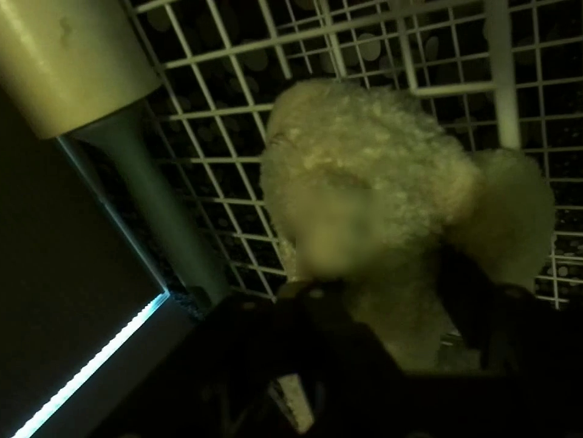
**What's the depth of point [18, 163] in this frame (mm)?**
678

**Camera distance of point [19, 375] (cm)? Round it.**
69

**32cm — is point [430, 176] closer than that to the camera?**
Yes.

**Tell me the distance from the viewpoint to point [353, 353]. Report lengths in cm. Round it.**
9

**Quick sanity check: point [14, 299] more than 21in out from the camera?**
Yes.

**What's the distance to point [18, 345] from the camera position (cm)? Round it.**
69

